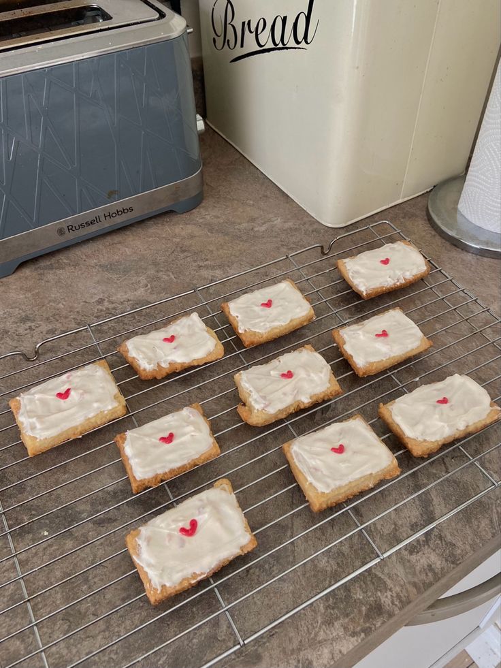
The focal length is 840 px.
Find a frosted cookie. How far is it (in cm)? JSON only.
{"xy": [190, 541], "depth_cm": 50.4}
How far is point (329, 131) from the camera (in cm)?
66.6
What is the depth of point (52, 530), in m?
0.523
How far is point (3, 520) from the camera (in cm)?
52.6
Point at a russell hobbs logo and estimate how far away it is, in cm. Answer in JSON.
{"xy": [96, 220], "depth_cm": 68.2}
